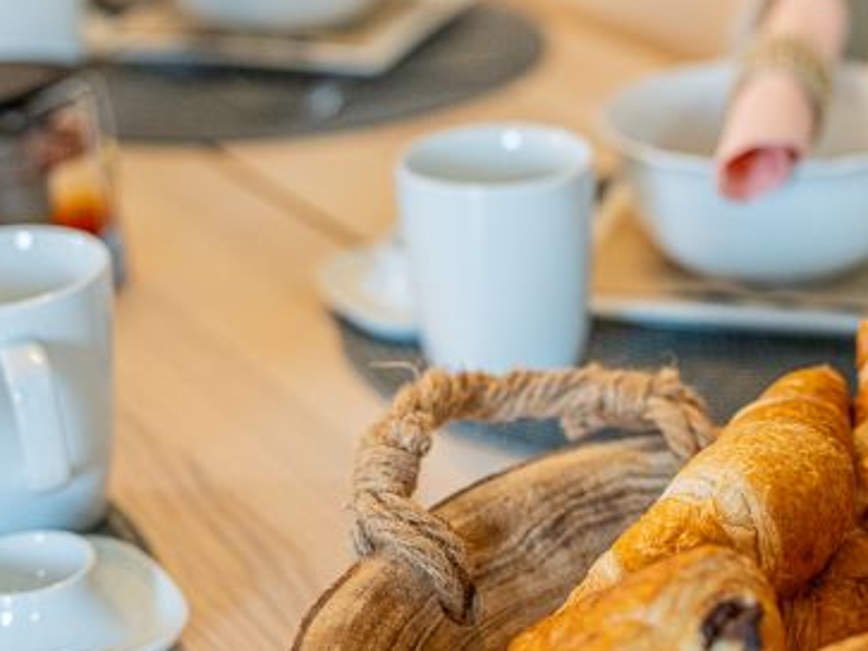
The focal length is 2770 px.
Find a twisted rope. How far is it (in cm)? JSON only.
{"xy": [496, 403], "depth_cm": 92.4}
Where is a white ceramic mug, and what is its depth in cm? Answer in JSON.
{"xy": [10, 369], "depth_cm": 101.2}
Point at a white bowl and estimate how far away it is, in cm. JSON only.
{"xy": [802, 207], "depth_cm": 119.8}
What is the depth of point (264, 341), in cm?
122.9
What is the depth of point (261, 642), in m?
1.002
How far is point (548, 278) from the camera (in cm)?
114.7
